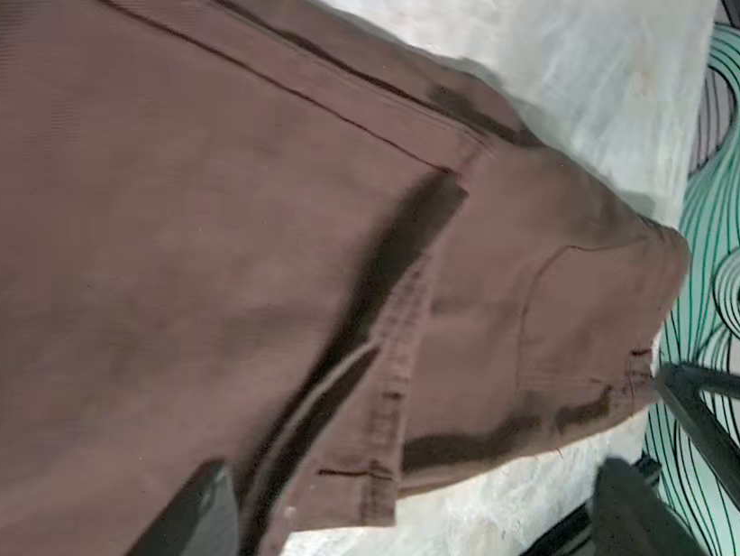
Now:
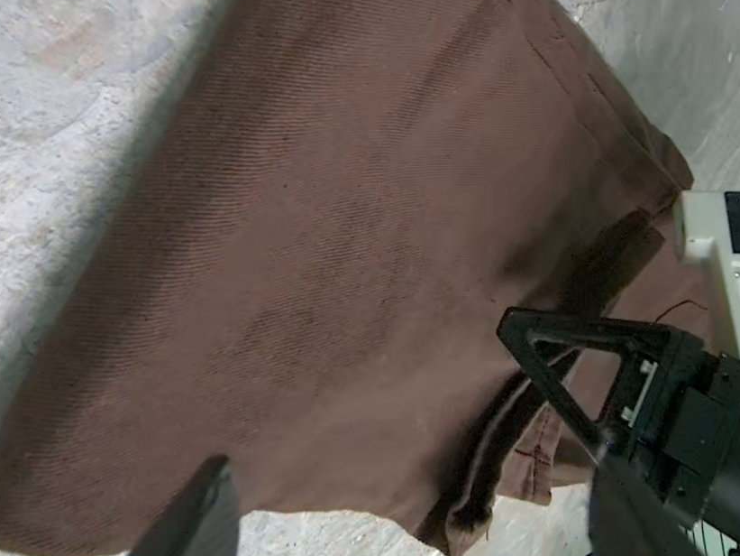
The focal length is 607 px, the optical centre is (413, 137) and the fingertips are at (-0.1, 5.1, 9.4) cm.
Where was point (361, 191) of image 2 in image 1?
out of view
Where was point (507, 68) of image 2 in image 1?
[93, 53]
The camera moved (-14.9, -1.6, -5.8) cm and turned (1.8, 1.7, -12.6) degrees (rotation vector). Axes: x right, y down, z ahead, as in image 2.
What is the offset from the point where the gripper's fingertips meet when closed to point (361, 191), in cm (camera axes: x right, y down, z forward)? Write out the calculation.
In image 1: out of view, so can't triangulate
Estimated depth ~ 23.4 cm
Right of the camera = (x - centre x) * depth / focal length = (361 - 413) * 23.4 / 607 = -2.0 cm
Down from the camera = (y - centre y) * depth / focal length = (191 - 137) * 23.4 / 607 = 2.1 cm
From the fingertips = (right, down, depth) - fingertips = (-2.0, 2.1, 23.4) - (-0.1, 5.1, 9.4) = (-1.9, -3.0, 14.0) cm
Between the fingers? no
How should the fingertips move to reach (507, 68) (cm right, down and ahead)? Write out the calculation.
In image 1: (93, 53)
Lens distortion: small
Without the rotation = (93, 53) rotated by (-1.8, -1.7, 12.6) degrees = (96, 1)
Parallax in x = 96 - 507 = -411 px
Pixels from centre = 96 - 413 = -317 px
Depth = (focal length * move right - pixels from centre * move ahead) / parallax = (607 * (-14.9) - (-317) * (-5.8)) / (-411) = (-9044.3 - 1838.6) / (-411) = -10882.9 / (-411) = 26.5 cm
Right of the camera ~ 4.1 cm
Down from the camera ~ -2.8 cm
From the fingertips = (right, down, depth) - fingertips = (4.1, -2.8, 26.5) - (-0.1, 5.1, 9.4) = (4.2, -7.9, 17.1) cm
Between the fingers? no
